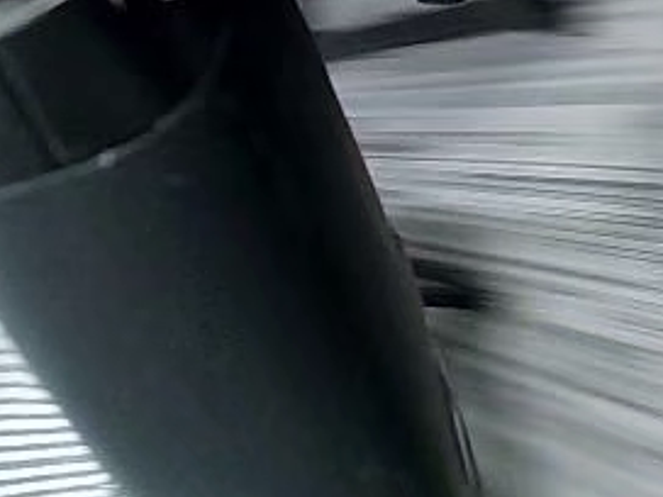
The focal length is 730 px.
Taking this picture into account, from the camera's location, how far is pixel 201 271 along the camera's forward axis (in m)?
0.067

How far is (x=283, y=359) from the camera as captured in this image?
7.3cm

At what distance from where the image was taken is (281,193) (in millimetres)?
68

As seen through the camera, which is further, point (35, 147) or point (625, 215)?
point (625, 215)

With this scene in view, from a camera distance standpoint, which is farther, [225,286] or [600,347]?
[600,347]

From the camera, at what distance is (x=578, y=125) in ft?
2.929

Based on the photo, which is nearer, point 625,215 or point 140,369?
point 140,369

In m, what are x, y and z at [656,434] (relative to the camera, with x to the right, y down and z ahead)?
(0.349, 0.197, 0.800)

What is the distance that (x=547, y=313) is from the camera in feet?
3.068

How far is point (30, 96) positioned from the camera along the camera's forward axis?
55 millimetres

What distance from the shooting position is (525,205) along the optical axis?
3.176 feet

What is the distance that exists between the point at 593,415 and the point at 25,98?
90.1 cm

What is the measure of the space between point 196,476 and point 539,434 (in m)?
0.928

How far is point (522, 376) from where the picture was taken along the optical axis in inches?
38.05

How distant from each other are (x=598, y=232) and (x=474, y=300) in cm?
23.7

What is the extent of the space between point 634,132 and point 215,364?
2.791 ft

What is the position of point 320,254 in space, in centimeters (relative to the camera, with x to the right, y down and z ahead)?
(-0.1, 0.0, 7.3)

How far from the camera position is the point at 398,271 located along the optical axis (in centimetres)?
8.6

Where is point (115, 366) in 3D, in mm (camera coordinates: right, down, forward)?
(-19, 10, 70)
